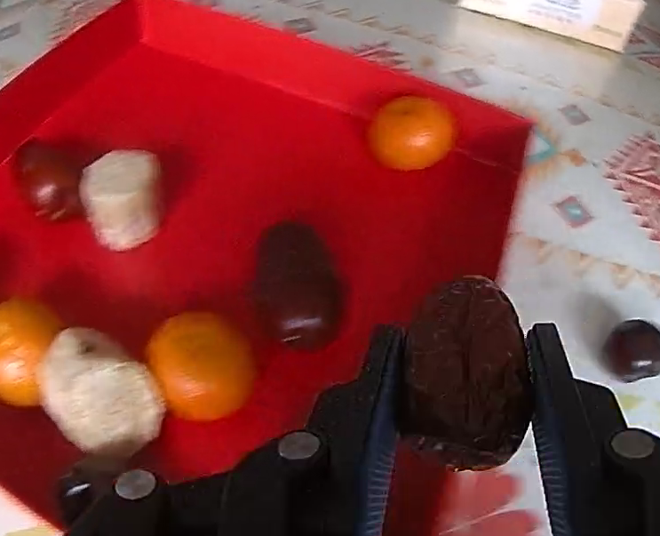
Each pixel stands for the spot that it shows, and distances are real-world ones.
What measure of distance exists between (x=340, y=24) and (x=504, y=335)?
0.949ft

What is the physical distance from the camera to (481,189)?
253 mm

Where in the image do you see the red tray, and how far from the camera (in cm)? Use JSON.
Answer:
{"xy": [255, 132], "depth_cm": 26.0}

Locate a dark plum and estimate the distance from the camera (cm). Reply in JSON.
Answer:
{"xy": [637, 350], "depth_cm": 18.6}

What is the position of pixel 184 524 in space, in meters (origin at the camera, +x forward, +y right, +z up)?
(0.075, -0.024, -0.039)

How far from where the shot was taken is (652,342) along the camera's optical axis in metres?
0.187

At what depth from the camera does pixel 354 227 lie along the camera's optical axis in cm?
23.3

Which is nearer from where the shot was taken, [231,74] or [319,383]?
[319,383]

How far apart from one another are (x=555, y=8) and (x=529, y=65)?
0.196 feet

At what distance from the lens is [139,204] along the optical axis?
0.648ft

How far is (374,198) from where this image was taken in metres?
0.243

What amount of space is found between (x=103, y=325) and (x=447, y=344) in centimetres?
13.9

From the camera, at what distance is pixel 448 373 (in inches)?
4.05

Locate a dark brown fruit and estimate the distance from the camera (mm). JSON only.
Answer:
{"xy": [465, 386], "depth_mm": 100}

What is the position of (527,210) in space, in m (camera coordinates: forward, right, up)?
(0.253, 0.096, 0.028)

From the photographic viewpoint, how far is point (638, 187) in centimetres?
27.3

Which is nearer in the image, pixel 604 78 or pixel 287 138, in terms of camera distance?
pixel 287 138

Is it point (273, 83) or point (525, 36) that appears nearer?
point (273, 83)

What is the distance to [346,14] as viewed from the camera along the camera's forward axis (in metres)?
0.345

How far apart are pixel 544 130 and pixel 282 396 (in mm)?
217
